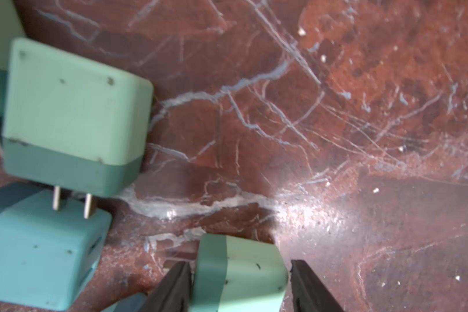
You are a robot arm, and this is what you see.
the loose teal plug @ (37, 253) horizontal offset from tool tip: left: 82 mm
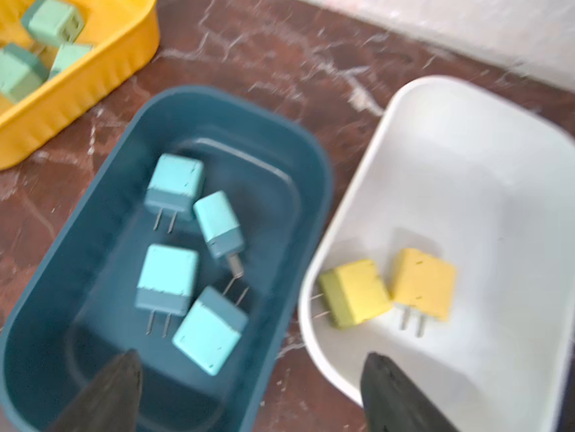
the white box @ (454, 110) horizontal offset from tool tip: right: 180 mm
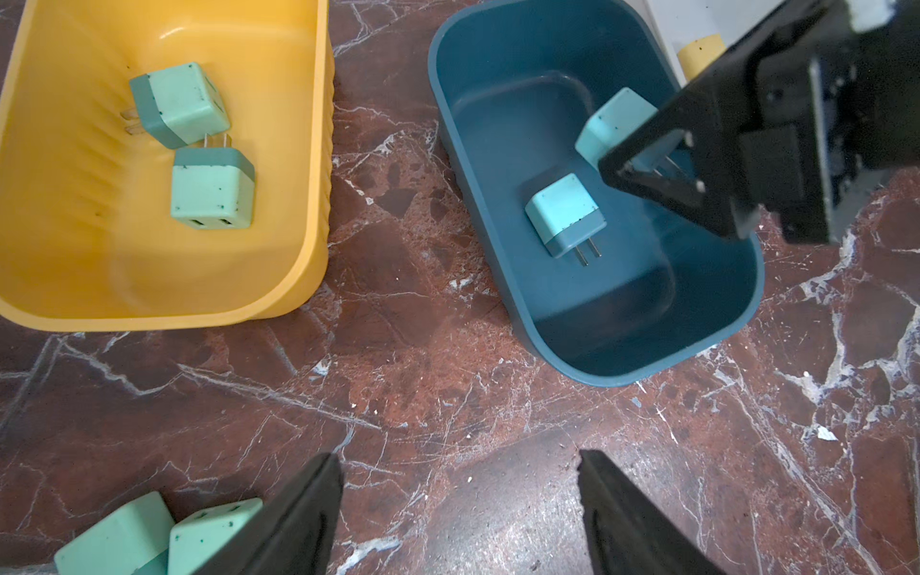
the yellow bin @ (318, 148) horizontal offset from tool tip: left: 79 mm
